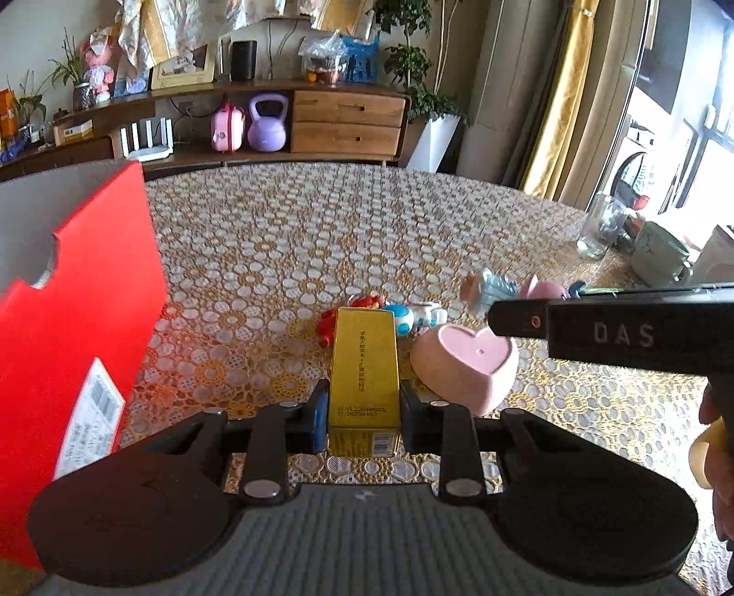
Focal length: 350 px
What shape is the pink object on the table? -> It is shaped like a heart.
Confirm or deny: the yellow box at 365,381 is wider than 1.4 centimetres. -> yep
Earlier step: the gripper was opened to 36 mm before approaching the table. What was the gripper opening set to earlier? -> It was set to 36 mm.
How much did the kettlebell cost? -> Can't tell from the photo.
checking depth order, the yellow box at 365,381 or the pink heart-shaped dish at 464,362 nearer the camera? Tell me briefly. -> Closer: the yellow box
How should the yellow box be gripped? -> Gently, without crushing its sides.
